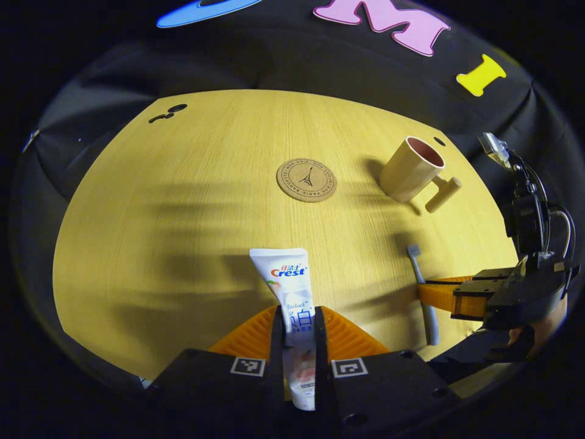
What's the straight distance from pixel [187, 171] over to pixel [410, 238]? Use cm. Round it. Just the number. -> 35
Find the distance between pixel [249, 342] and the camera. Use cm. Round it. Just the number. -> 8
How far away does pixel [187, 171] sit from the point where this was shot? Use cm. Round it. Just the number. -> 26
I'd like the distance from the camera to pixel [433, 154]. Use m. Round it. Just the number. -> 0.24
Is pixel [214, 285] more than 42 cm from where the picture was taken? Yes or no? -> No.
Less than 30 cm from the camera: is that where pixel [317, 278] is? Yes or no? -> Yes.
